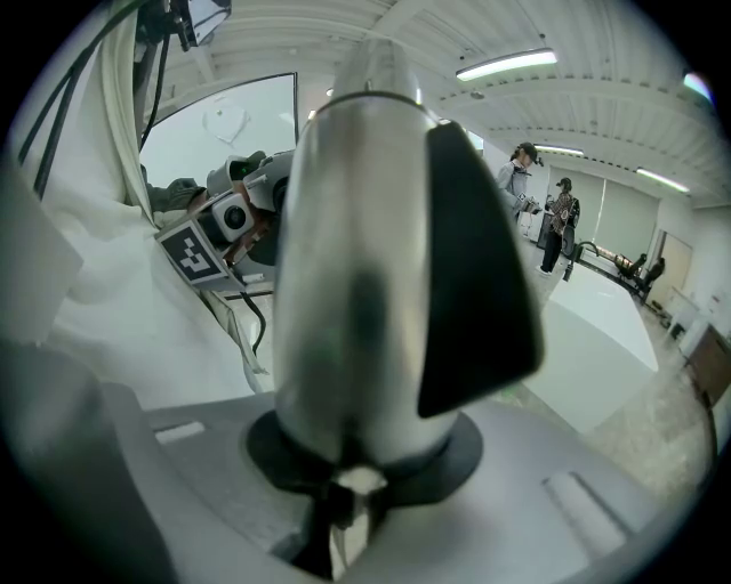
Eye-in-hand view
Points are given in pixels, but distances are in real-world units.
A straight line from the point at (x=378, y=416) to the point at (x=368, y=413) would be 0.4 cm long.
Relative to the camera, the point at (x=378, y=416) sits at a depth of 5.9 cm.
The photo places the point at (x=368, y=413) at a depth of 6.0 cm.
